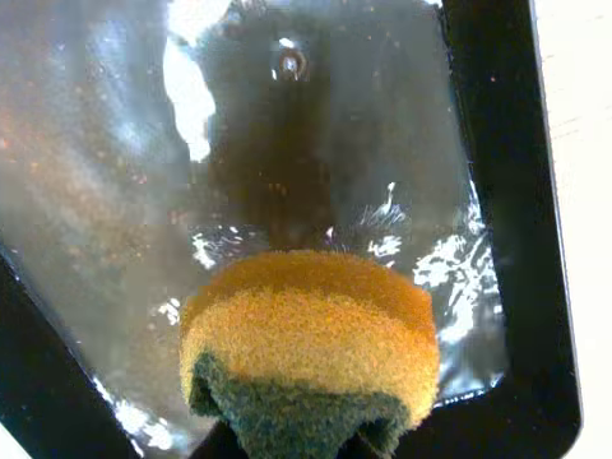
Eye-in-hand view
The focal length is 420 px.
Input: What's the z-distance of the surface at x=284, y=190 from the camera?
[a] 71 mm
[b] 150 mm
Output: b
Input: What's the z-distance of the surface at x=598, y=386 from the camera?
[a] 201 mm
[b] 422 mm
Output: a
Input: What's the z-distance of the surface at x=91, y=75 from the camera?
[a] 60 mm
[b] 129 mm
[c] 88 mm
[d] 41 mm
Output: b
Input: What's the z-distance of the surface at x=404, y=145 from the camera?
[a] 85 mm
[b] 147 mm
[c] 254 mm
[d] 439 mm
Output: b
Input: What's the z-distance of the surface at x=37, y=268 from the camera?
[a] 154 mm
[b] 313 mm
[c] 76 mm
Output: a
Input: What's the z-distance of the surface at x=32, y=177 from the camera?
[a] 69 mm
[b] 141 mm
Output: b
